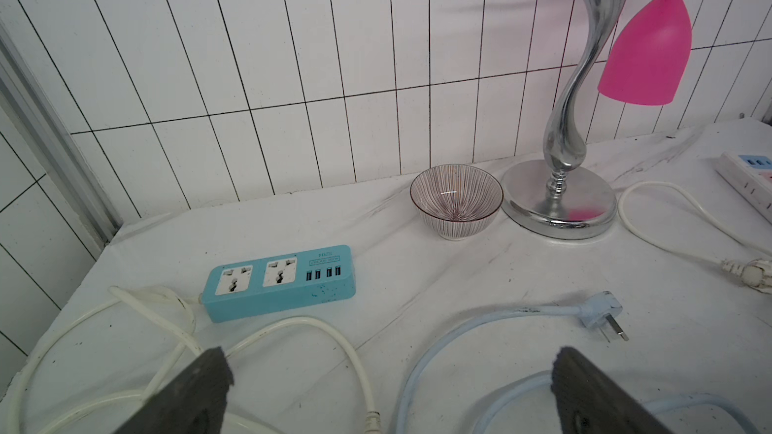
[request] If this shot were printed on clear film and looked at from the back, would the plug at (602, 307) appear on the left or right of the power strip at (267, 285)?
(A) right
(B) left
[reply] (B) left
[request] Would pushing the power strip to the left, as seen from the camera, move it toward the plug?
(A) yes
(B) no
[reply] (B) no
